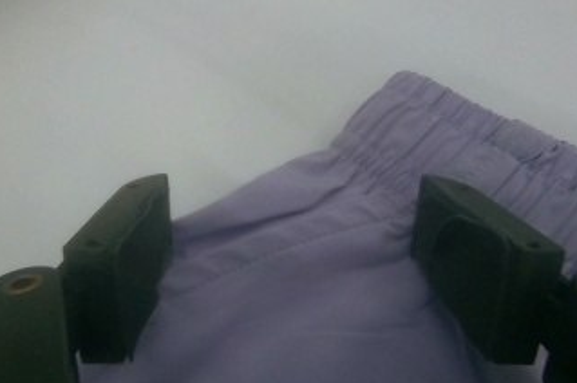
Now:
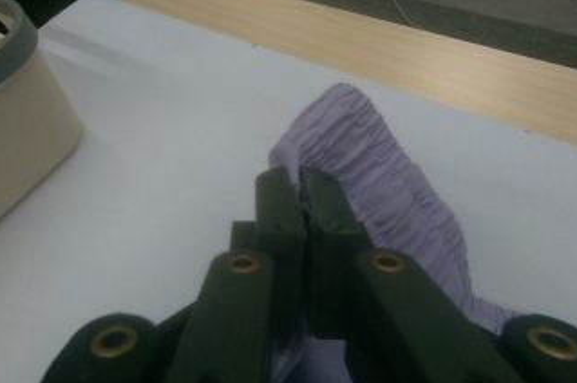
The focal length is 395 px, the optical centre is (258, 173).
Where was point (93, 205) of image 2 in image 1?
[50, 17]
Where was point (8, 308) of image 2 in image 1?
out of view
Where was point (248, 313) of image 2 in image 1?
on the gripper
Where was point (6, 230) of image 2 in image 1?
out of view
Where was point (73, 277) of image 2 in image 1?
[7, 96]
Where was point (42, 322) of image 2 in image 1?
out of view
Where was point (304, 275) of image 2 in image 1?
on the gripper
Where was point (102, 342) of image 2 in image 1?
on the gripper
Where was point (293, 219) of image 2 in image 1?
on the gripper
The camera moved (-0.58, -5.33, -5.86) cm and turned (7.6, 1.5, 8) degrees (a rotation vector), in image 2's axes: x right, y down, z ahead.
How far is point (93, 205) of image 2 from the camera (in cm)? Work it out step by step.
In image 1: (50, 17)
Lens distortion: small
Corrected for the turn = (50, 17) rotated by (-7.6, -1.5, -8) degrees = (29, 103)
Shift in y = 103 - 205 = -102 px
Pixels from centre = 103 - 173 = -70 px
Depth = (focal length * move down - pixels from centre * move ahead) / shift = (395 * (-5.33) - (-70) * (-5.86)) / (-102) = (-2105.35 - 410.2) / (-102) = -2515.55 / (-102) = 24.7 cm
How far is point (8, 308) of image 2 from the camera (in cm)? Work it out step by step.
In image 1: out of view, so can't triangulate
Estimated depth ~ 21.2 cm
